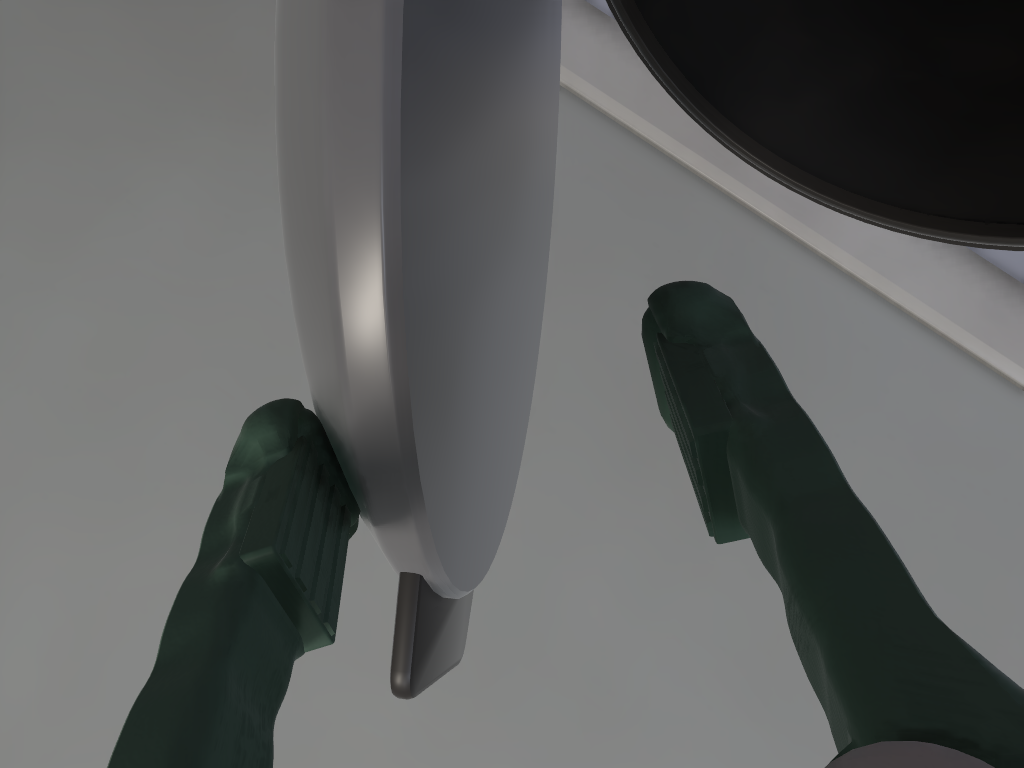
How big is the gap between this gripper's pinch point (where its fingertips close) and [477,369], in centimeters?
3.6

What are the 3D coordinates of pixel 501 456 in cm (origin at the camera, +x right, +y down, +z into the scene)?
(-0.3, 2.3, 22.7)

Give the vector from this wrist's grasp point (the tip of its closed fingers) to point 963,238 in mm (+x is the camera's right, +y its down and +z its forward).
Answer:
(187, -65, 156)

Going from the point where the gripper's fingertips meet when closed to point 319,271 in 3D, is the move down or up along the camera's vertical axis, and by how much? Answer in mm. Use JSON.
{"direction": "up", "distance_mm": 22}

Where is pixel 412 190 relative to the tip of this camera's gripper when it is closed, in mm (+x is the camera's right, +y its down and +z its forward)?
(-11, -33, -32)

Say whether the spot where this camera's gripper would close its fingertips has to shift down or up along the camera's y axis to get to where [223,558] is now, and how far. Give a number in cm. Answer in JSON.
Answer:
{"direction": "down", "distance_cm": 2.0}

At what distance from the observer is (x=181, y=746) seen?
0.079 m

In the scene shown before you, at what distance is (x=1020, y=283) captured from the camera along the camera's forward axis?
0.809m

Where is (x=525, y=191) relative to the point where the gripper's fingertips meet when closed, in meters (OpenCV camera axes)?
(0.008, -0.067, 0.094)

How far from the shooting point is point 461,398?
6.04 inches

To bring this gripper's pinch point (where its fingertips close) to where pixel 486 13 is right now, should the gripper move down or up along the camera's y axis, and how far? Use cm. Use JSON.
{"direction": "up", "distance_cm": 8.0}

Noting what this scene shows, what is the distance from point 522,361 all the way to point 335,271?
6.46 inches

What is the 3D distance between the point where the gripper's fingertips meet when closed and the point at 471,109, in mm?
59

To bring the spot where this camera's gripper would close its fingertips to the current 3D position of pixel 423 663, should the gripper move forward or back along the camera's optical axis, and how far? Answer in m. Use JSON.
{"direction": "forward", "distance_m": 0.021}

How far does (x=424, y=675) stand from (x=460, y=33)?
131 mm

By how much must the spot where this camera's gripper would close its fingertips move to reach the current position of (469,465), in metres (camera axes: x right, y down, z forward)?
(-0.006, 0.014, 0.035)

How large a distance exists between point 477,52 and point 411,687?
129mm

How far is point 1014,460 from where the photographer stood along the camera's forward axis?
79.0 centimetres

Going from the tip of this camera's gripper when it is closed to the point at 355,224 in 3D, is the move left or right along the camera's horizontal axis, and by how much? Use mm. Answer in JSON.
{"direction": "left", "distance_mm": 18}

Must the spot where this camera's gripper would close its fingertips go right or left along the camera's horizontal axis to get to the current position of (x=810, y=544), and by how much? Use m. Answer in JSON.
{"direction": "right", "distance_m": 0.035}
